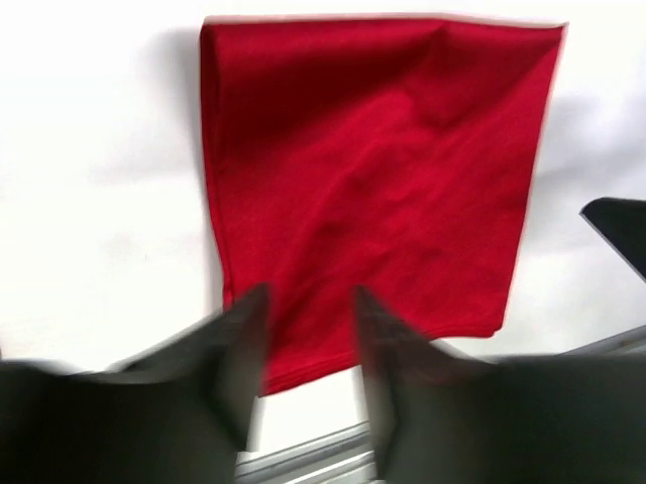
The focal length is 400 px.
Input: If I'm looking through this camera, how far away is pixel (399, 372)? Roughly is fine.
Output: ~7 cm.
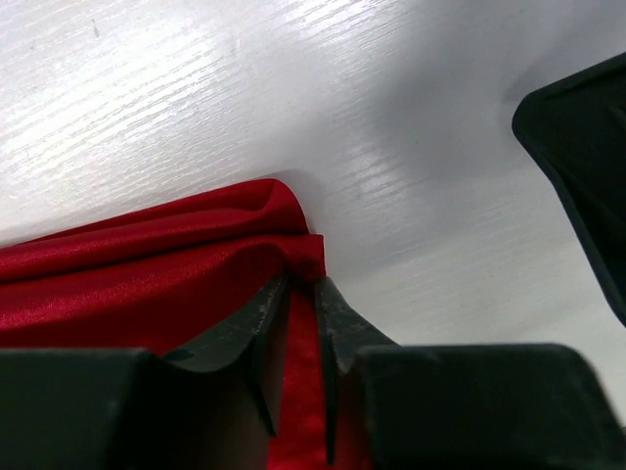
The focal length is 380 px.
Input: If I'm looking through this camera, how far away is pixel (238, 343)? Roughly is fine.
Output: ~8 cm.
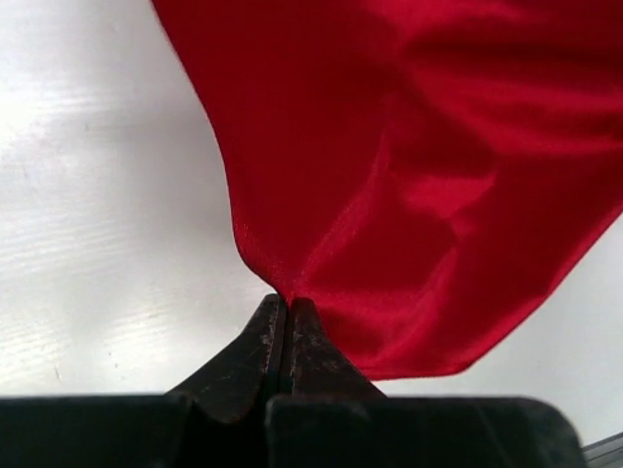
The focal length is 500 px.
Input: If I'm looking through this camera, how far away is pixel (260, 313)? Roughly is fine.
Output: ~13 cm.
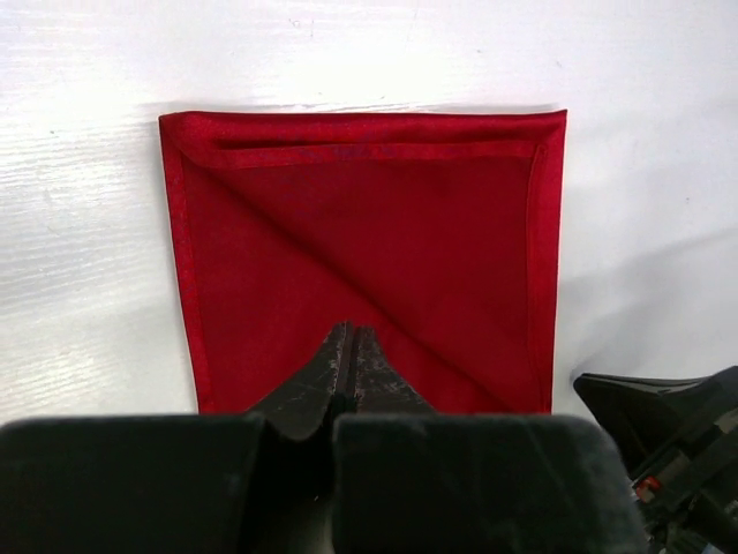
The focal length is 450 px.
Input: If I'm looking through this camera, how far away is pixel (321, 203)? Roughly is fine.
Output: ~24 cm.
